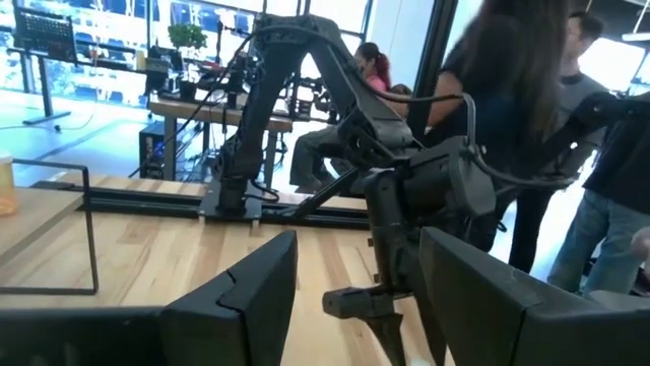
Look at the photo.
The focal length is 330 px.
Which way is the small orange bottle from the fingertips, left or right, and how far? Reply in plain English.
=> The lateral shift required before the jaws line up with the small orange bottle is 32.3 cm to the left.
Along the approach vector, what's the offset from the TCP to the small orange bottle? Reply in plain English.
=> Along the gripper's pointing direction, the small orange bottle lies ahead of the fingertips by 20.0 cm.
